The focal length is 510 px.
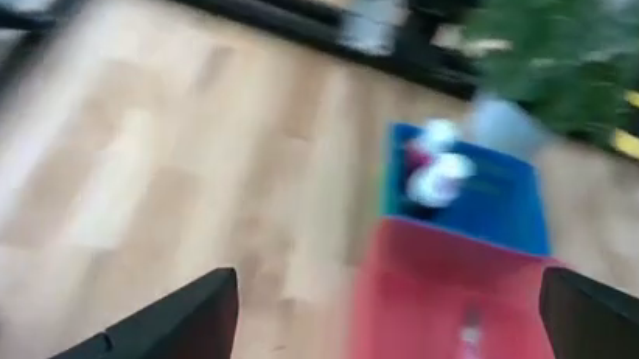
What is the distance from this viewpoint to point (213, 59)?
555 millimetres

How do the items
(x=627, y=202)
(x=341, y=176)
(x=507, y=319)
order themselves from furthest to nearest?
(x=627, y=202)
(x=341, y=176)
(x=507, y=319)

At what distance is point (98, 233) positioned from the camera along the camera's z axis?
1.303ft

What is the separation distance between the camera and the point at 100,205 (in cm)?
41.3

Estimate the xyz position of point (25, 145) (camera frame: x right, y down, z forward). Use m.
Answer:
(-0.241, -0.028, 0.427)

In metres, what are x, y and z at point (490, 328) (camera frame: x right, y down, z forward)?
(0.154, 0.134, 0.439)

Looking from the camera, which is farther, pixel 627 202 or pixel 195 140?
pixel 627 202

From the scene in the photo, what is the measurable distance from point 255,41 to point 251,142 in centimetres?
15.6

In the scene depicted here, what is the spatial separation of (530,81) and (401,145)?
126 millimetres

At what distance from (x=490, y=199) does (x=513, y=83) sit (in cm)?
13.3

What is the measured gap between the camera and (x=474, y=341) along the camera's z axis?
41.9 cm

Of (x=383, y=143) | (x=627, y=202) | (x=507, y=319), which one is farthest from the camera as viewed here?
(x=627, y=202)

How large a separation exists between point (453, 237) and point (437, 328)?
82 mm

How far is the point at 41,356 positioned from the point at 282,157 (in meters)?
0.258

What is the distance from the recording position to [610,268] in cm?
52.8

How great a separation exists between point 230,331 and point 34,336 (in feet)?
0.993

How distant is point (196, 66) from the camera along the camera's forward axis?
541mm

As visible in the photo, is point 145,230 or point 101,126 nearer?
point 145,230

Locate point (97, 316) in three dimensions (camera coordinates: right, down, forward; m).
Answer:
(-0.156, 0.097, 0.359)

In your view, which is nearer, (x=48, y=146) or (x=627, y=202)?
(x=48, y=146)

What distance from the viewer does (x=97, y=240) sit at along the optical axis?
1.293ft

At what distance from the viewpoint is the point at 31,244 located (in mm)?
378

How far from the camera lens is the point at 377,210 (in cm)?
48.7
